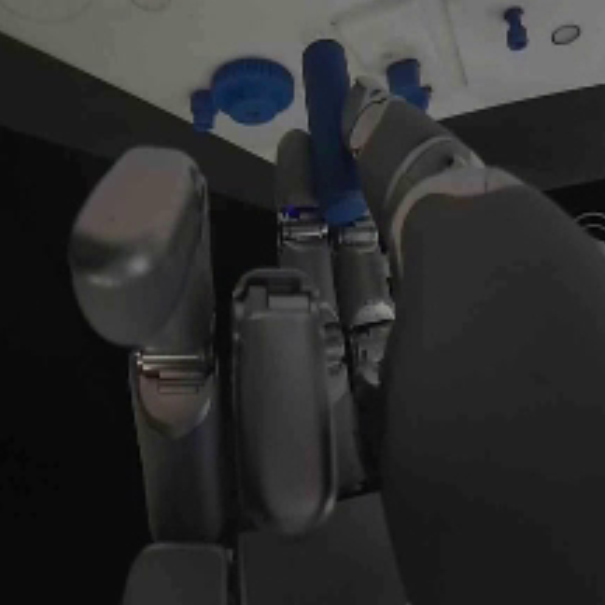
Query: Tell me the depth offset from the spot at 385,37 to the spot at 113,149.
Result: 12.1cm.
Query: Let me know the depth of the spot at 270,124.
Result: 32.6cm.
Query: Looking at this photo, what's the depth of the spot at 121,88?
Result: 24.4cm.
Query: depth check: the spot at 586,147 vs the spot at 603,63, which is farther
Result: The spot at 586,147.
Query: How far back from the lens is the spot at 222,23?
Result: 19.3cm.
